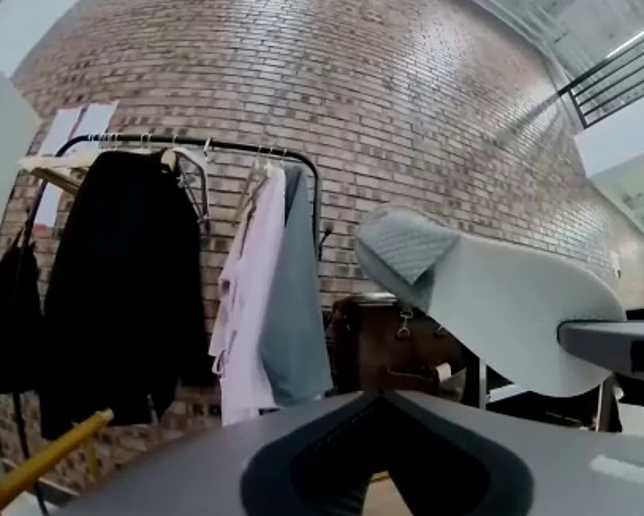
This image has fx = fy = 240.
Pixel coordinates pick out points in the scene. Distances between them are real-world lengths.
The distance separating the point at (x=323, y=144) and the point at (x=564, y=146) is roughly 2773 mm.
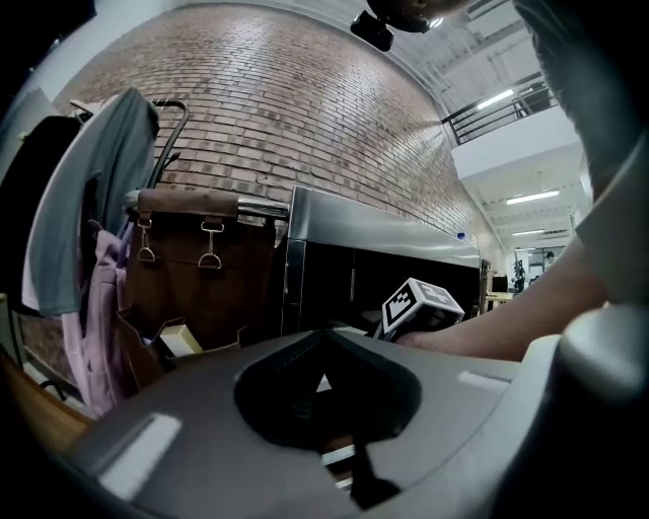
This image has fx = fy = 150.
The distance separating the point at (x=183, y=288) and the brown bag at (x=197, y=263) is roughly 43 mm.
